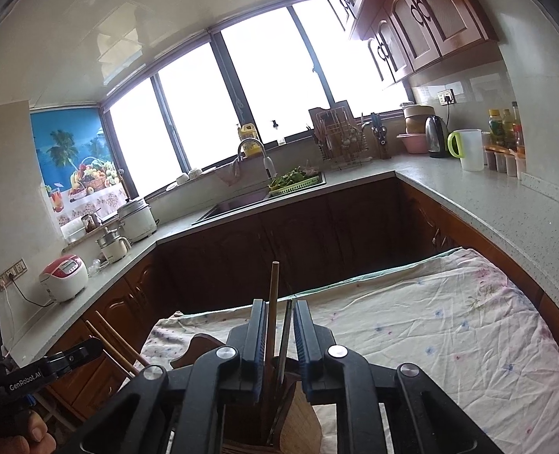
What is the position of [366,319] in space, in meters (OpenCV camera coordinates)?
(0.148, 0.155, 0.366)

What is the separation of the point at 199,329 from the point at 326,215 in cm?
85.6

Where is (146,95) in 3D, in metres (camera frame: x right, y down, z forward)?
(-1.236, -1.269, 1.756)

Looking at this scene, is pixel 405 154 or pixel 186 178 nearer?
pixel 405 154

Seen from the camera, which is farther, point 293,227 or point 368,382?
point 293,227

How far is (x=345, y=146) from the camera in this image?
4.514 ft

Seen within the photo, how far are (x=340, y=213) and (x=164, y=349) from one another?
974 millimetres

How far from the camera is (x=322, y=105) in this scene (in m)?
1.647

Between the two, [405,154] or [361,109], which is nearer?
[405,154]

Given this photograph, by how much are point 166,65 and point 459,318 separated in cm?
245.5

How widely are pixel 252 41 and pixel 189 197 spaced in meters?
1.427

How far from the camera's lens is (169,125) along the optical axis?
1.844 metres

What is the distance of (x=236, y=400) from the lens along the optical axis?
0.063 meters

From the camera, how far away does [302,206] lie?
1.179m

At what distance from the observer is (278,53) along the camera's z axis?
1.546 meters

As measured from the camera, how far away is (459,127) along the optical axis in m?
1.019

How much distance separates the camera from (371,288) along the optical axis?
0.430 metres
